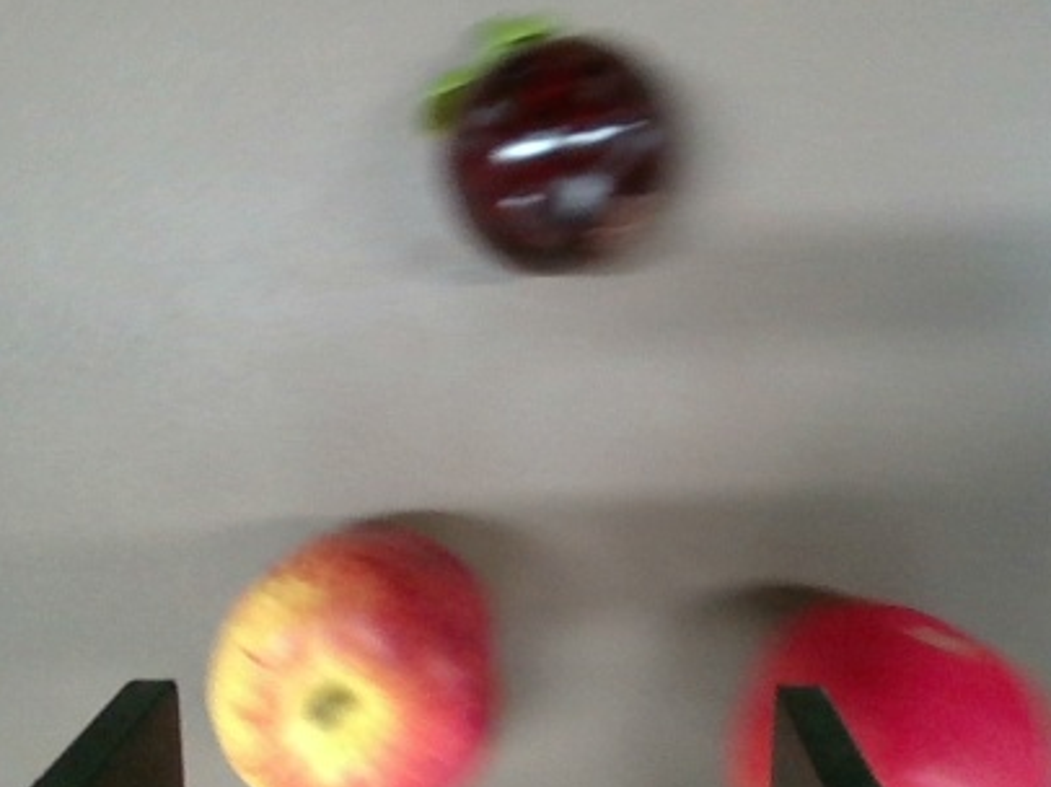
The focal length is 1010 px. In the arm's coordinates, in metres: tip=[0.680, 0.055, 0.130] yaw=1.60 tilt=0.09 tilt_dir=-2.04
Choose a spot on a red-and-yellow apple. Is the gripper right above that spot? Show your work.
Red-and-yellow apple: pixel (355, 656)
Spot straight below the gripper: (539, 546)
Offset right in the image ~ -0.040 m
Offset up in the image ~ -0.012 m
Image right, in the arm's axes = (cos(yaw), sin(yaw)) = (cos(1.60), sin(1.60)) = (-0.029, 1.000)
Image up, in the arm's axes = (-sin(yaw), cos(yaw)) = (-1.000, -0.029)
Move = offset right * image right + offset up * image up = -0.040 * (-0.029, 1.000) + (-0.012) * (-1.000, -0.029) = (0.013, -0.040) m
Goal = tip + move = (0.680, 0.055) + (0.013, -0.040) = (0.693, 0.015) m
Length of the move = sqrt(0.013**2 + (-0.040)**2) = 0.042 m
Lined up (within 0.02 m)? 0.042 >= 0.02, so no
